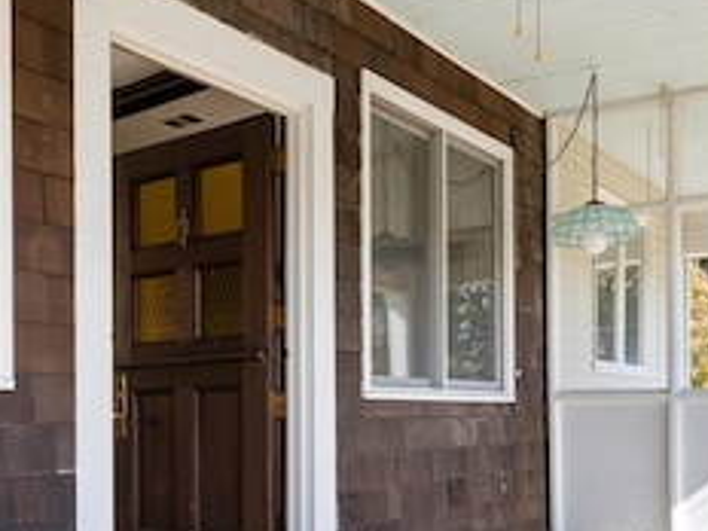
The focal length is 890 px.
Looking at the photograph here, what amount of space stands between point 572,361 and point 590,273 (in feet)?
2.03

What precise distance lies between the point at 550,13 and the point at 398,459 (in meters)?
2.41

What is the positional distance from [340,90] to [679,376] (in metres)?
2.75

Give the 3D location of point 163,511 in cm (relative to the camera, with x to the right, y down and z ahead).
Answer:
(-102, 132, 461)

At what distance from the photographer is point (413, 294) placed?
4929 millimetres

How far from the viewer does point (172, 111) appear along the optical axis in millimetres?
4754

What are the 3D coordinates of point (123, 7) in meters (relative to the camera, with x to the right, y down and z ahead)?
(-0.82, -0.89, 3.37)

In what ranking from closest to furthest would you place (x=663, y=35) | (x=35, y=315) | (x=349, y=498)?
1. (x=35, y=315)
2. (x=349, y=498)
3. (x=663, y=35)

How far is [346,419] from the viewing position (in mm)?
4242

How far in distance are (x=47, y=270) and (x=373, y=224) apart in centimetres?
207

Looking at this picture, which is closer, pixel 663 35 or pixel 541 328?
pixel 663 35

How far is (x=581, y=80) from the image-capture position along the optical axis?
225 inches

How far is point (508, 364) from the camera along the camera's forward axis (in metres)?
5.58

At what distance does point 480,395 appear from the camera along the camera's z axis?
5288 millimetres

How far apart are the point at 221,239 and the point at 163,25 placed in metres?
1.27

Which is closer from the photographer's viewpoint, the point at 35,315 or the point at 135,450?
the point at 35,315

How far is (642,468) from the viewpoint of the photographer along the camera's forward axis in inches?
219

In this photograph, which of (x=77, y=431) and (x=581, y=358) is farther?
(x=581, y=358)

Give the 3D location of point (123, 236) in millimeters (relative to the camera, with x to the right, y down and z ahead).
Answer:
(-1288, -134, 5066)

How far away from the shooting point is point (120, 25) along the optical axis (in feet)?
11.0

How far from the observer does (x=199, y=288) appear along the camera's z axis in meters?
4.63

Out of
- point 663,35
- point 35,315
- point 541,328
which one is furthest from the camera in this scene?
point 541,328

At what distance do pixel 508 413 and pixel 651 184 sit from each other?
5.75ft
